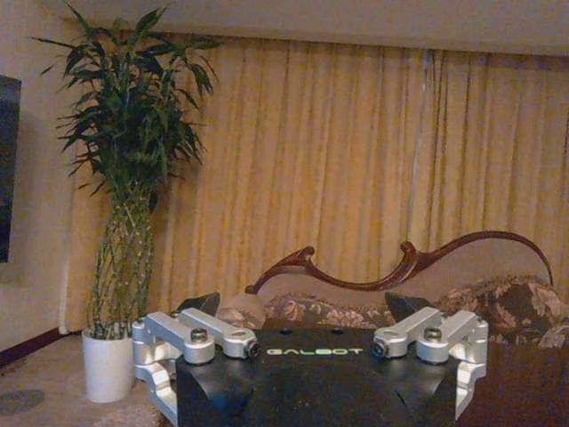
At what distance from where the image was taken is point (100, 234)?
2.580 metres

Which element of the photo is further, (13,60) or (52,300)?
(52,300)

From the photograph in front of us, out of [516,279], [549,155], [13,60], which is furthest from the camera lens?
[549,155]

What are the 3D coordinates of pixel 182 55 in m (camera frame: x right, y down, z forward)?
(-0.609, -0.960, 2.063)

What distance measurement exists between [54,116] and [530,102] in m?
3.348

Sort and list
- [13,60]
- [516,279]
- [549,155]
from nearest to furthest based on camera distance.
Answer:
[516,279]
[13,60]
[549,155]

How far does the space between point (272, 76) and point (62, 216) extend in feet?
6.080

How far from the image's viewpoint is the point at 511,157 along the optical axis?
2.483 meters

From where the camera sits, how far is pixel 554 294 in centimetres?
169.8

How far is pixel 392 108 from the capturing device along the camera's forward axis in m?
2.511

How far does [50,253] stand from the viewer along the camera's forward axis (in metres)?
2.468

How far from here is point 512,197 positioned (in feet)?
8.137

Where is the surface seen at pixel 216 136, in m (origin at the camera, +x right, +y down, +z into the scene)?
(-0.511, -0.600, 2.590)

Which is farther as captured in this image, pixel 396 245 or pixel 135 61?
pixel 396 245

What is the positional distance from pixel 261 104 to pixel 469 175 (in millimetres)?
1591

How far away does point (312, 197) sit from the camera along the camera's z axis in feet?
8.350

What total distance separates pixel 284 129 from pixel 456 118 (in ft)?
4.092

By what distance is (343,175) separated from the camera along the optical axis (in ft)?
8.316

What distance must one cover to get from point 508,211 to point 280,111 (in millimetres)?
1789

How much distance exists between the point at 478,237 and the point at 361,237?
31.17 inches

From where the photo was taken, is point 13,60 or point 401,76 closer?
point 13,60

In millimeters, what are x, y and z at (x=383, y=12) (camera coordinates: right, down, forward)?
(571, -1190, 2017)

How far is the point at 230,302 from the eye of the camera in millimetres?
1848
